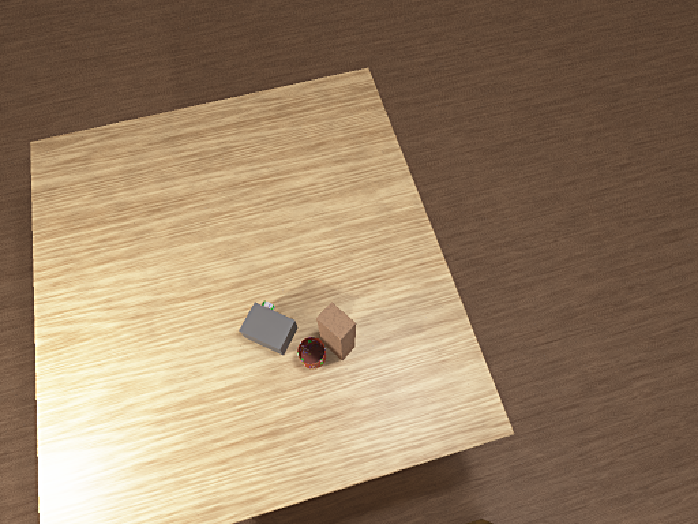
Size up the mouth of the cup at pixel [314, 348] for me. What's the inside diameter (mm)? about 57 millimeters
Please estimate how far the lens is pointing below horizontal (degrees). about 67°
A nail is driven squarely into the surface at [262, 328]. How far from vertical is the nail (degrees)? about 0°
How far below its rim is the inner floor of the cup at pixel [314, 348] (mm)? about 59 millimeters
